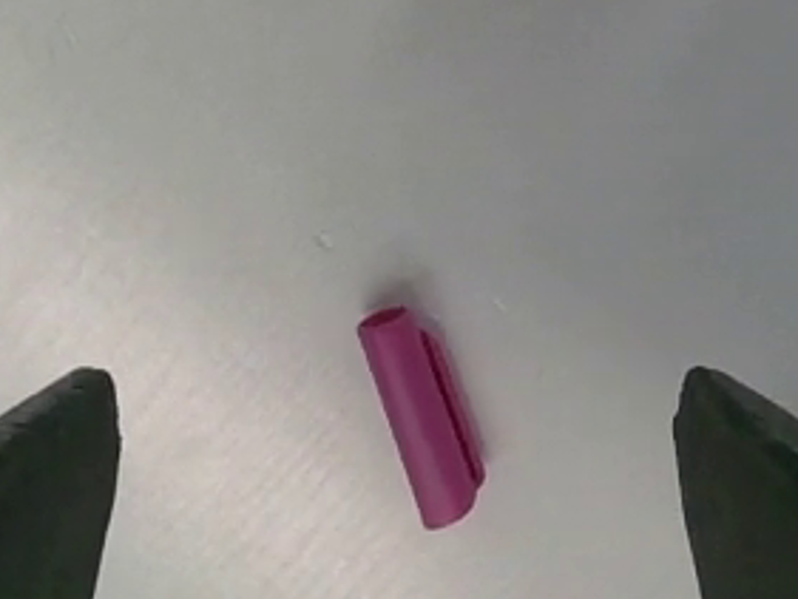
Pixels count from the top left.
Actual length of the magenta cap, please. ~4.2 cm
